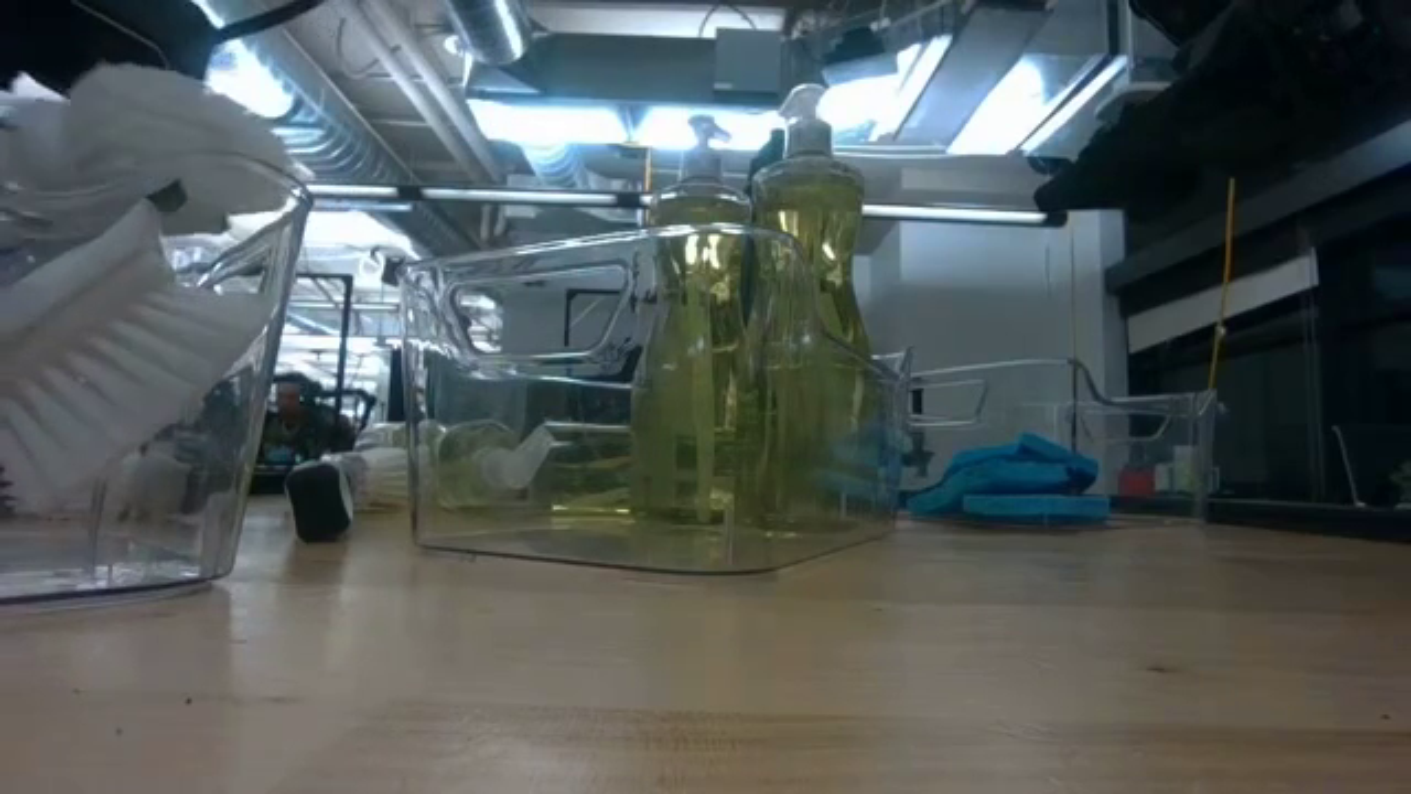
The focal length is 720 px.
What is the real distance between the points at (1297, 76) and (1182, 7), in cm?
9.5
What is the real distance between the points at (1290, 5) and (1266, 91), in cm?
6.0
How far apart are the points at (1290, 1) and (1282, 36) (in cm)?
5.3
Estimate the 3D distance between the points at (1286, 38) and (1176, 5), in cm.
8.6
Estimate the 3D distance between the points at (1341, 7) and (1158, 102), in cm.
6.2
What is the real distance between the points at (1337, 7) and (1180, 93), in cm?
5.5
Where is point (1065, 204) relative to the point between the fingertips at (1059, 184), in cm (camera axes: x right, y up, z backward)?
1.6, -0.3, -2.5
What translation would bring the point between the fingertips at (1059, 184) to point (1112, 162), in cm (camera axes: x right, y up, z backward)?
0.7, 0.0, 3.3
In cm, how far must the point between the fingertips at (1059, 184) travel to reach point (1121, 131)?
3.8
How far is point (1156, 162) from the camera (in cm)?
31.0
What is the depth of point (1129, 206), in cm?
37.4
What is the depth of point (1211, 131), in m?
0.30
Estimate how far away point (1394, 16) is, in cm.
24.8
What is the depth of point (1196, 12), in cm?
34.6
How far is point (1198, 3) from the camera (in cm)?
34.1
